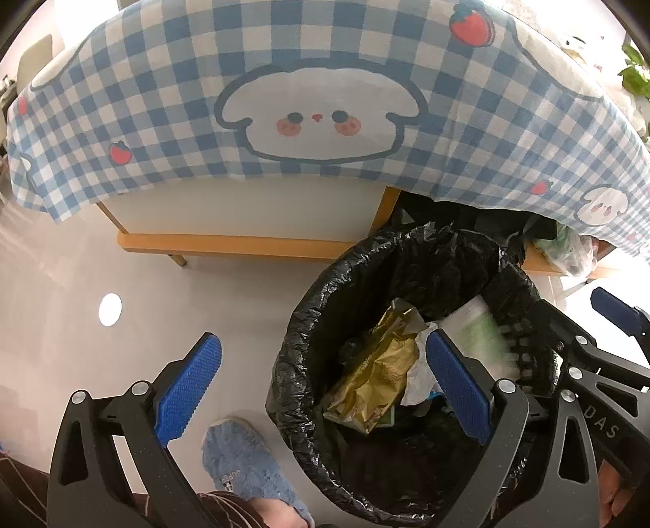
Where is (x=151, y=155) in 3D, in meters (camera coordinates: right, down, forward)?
(-0.133, -0.084, 0.151)

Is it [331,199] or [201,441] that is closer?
[331,199]

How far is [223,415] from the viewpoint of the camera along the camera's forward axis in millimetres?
369

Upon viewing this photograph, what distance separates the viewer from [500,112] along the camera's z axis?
0.11 metres

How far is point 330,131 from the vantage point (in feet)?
0.48

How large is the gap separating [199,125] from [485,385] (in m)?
0.20

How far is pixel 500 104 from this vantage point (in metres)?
0.11

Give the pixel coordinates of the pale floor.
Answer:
(55, 284)

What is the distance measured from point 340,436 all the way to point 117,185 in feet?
1.09

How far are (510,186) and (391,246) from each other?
0.12m

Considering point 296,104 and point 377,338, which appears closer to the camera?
point 296,104

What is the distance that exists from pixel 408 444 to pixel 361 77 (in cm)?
40.2

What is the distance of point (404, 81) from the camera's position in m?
0.11

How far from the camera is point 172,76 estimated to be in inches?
3.88

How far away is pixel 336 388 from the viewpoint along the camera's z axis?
10.46 inches

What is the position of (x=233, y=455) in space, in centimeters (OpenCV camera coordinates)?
(-13.9, 29.1, 28.8)

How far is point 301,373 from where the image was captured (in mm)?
171

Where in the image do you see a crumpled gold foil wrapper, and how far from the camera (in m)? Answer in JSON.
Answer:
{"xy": [375, 371], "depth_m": 0.304}

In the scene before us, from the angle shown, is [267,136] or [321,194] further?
[321,194]
